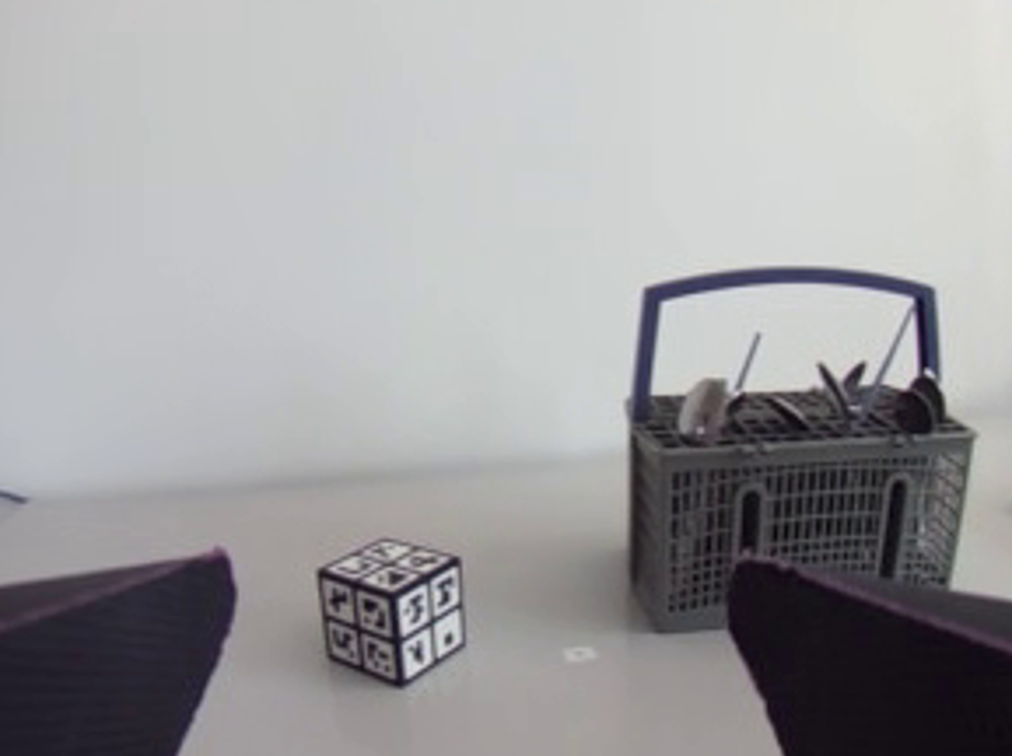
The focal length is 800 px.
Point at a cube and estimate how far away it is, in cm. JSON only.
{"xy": [386, 610], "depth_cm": 41.6}
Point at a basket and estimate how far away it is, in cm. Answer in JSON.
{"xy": [800, 509], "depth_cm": 45.0}
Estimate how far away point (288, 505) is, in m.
0.730
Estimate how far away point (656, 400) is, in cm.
55.0
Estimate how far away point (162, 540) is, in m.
0.643
